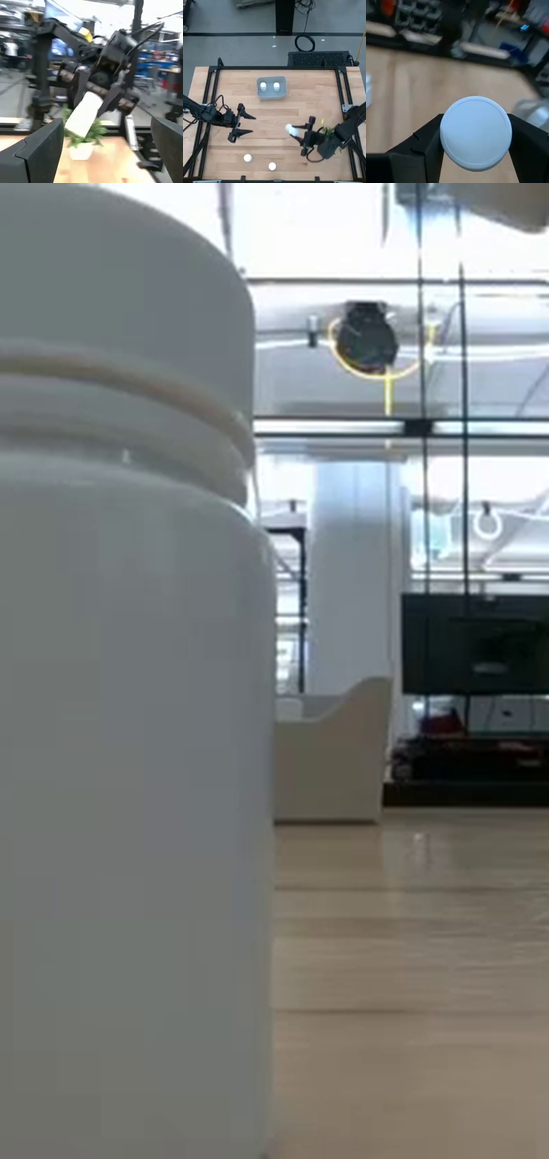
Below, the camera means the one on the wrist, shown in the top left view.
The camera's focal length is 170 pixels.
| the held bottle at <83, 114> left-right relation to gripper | Left |
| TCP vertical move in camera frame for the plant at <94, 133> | Down |
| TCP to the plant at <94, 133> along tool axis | 32.9 cm |
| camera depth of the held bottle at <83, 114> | 28.1 cm |
